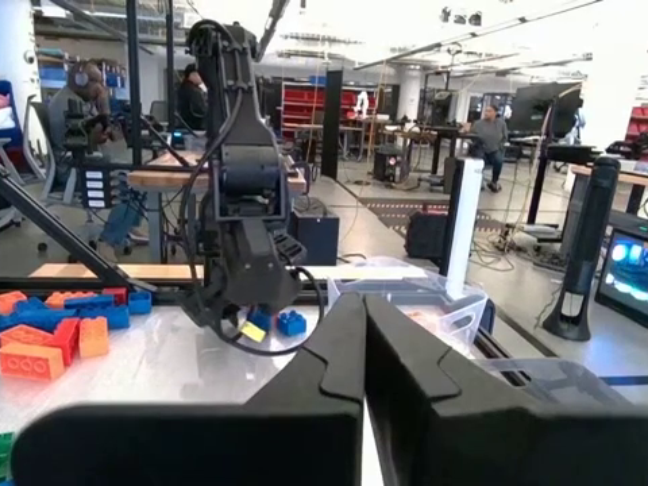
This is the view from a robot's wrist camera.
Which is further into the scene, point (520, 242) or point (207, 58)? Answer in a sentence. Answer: Point (520, 242) is deeper.
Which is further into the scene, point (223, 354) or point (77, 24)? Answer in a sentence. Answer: Point (77, 24) is deeper.
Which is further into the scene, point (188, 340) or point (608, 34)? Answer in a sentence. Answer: Point (608, 34) is deeper.
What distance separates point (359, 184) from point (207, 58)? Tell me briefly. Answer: About 13.8 feet apart.
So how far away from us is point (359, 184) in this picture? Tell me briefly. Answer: 15.4 feet or so.
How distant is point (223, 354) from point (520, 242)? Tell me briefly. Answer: Estimated: 13.5 feet.
